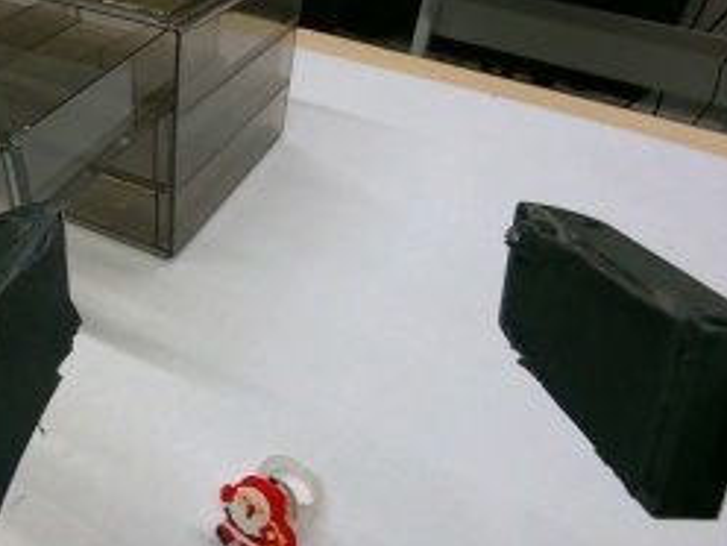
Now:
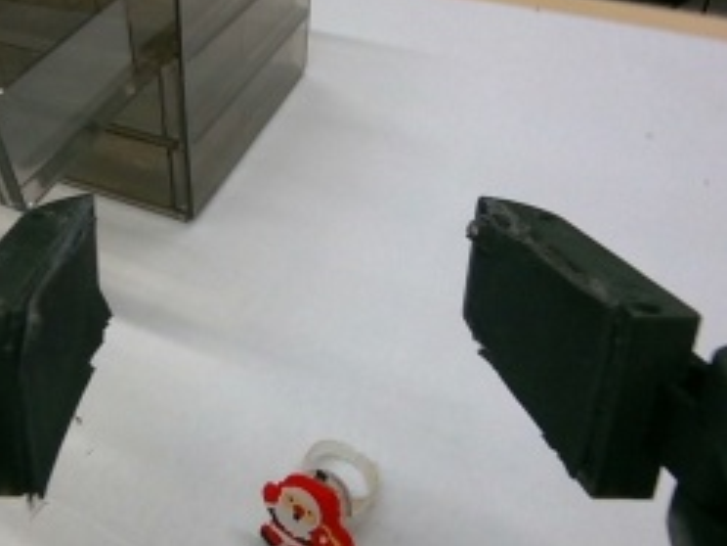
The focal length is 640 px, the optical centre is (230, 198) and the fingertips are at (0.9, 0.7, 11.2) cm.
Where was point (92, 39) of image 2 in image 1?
[104, 90]
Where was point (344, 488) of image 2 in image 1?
[292, 494]
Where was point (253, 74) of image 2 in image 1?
[236, 132]
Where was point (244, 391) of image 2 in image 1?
[209, 410]
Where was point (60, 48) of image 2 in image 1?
[78, 95]
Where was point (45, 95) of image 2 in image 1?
[58, 135]
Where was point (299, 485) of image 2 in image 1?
[253, 486]
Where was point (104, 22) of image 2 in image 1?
[114, 76]
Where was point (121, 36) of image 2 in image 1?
[126, 90]
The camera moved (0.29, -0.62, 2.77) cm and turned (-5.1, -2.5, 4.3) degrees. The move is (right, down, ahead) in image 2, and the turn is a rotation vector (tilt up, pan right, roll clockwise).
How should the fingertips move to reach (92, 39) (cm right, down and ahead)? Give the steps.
Match in image 1: (104, 90)
Lens distortion: small
With the camera's turn undone = (104, 90) rotated by (5.1, 2.5, -4.3) degrees = (121, 40)
Disparity in x = 121 - 92 = 29 px
Pixels from centre = 121 - 230 = -109 px
Depth = (focal length * move right - pixels from centre * move ahead) / disparity = (640 * 0.29 - (-109) * 2.77) / 29 = (185.6 - (-301.93)) / 29 = 487.53 / 29 = 16.8 cm
Right of the camera = (x - centre x) * depth / focal length = (92 - 230) * 16.8 / 640 = -3.6 cm
Down from the camera = (y - centre y) * depth / focal length = (39 - 198) * 16.8 / 640 = -4.2 cm
From the fingertips = (right, down, depth) - fingertips = (-3.6, -4.2, 16.8) - (0.9, 0.7, 11.2) = (-4.5, -4.9, 5.6) cm
Between the fingers? no
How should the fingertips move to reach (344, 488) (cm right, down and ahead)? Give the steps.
Match in image 1: (292, 494)
Lens distortion: small
With the camera's turn undone = (292, 494) rotated by (5.1, 2.5, -4.3) degrees = (337, 423)
Disparity in y = 423 - 488 = -65 px
Pixels from centre = 423 - 198 = 225 px
Depth = (focal length * move down - pixels from centre * move ahead) / disparity = (640 * (-0.62) - 225 * 2.77) / (-65) = (-396.8 - 623.25) / (-65) = -1020.05 / (-65) = 15.7 cm
Right of the camera = (x - centre x) * depth / focal length = (344 - 230) * 15.7 / 640 = 2.8 cm
Down from the camera = (y - centre y) * depth / focal length = (488 - 198) * 15.7 / 640 = 7.1 cm
From the fingertips = (right, down, depth) - fingertips = (2.8, 7.1, 15.7) - (0.9, 0.7, 11.2) = (1.9, 6.4, 4.5) cm
Between the fingers? no
